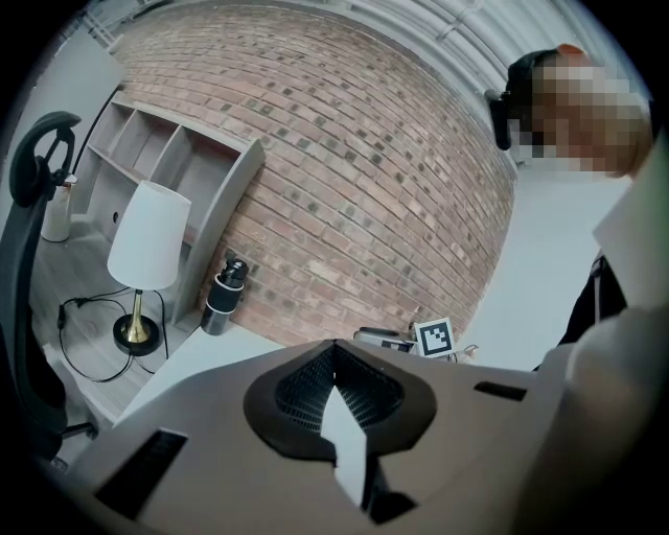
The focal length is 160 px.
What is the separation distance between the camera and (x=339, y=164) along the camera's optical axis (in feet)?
1.66

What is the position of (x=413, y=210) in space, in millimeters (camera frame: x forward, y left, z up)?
(589, -334, 223)

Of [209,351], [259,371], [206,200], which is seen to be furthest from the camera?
[206,200]

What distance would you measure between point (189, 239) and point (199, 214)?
6.02 inches

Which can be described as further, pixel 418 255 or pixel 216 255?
pixel 418 255

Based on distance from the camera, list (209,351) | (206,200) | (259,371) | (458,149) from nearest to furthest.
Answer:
1. (259,371)
2. (209,351)
3. (206,200)
4. (458,149)

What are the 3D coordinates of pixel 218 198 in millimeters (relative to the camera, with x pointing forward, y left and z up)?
(329, 281, 167)

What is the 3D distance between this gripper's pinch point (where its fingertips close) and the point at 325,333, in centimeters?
54.9

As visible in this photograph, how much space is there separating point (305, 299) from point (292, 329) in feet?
0.45

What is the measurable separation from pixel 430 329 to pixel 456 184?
2.529 ft

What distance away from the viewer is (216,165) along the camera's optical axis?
401mm

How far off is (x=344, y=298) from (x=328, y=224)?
282 millimetres

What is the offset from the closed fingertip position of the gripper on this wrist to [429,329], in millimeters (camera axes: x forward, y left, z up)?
(135, -165, -62)

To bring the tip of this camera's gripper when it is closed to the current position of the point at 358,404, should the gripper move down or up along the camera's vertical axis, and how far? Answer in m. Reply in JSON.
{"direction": "down", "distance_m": 0.036}

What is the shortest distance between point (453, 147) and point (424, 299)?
0.79 meters

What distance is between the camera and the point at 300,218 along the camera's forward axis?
0.52 m

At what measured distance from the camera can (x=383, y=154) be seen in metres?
0.52

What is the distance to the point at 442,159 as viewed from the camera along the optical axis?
0.58m

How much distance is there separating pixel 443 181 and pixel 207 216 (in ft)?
3.00

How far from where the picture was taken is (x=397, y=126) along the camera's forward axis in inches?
20.20

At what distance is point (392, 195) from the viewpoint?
0.56m

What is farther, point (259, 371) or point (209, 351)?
point (209, 351)

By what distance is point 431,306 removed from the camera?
0.70 meters

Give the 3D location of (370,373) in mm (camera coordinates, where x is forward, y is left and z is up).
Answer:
(72, -20, -57)

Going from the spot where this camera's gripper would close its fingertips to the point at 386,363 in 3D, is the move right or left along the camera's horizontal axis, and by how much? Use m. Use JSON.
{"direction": "right", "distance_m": 0.021}

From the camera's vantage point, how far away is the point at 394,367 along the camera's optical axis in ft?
0.22
